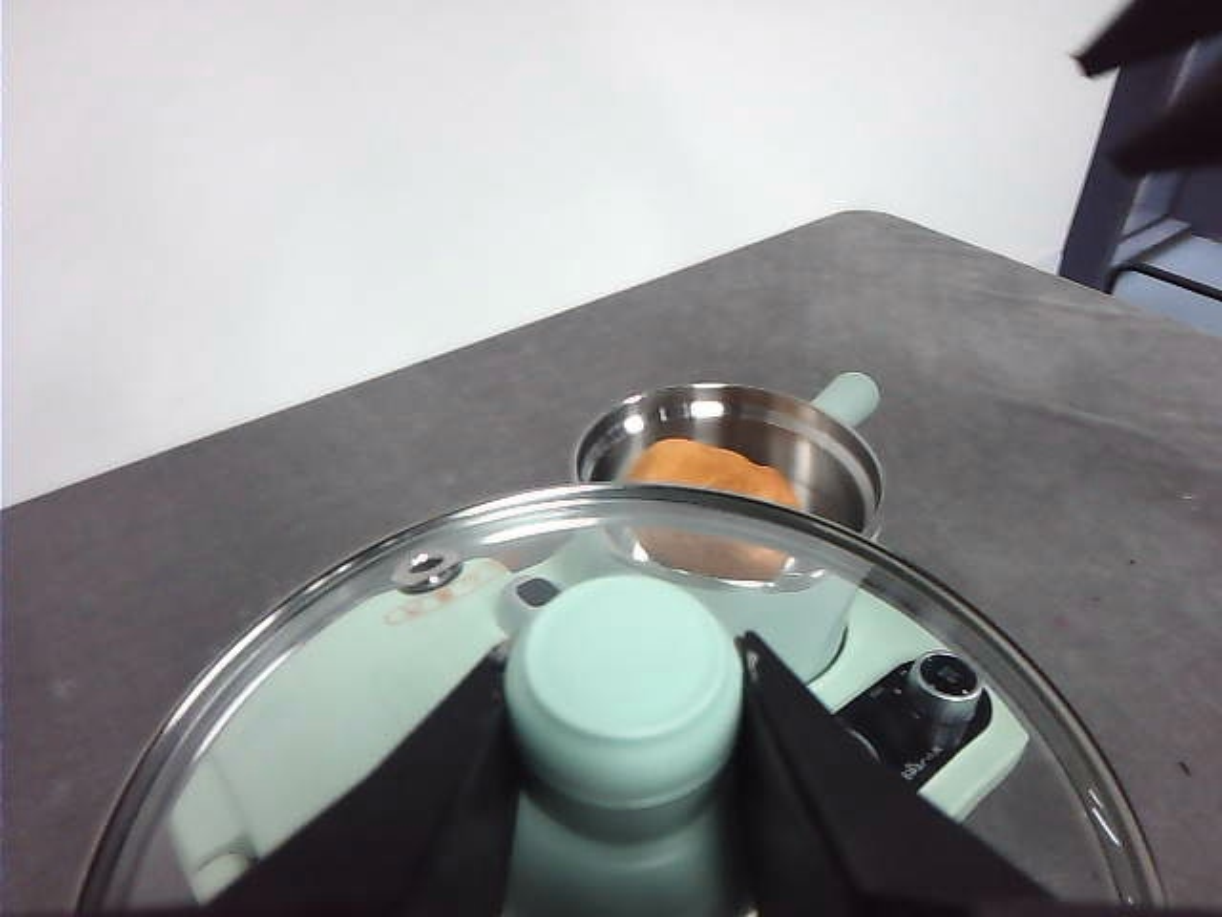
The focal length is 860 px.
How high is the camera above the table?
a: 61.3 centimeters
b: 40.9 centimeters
b
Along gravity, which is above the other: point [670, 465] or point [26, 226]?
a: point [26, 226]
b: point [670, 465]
a
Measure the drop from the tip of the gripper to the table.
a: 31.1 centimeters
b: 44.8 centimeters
a
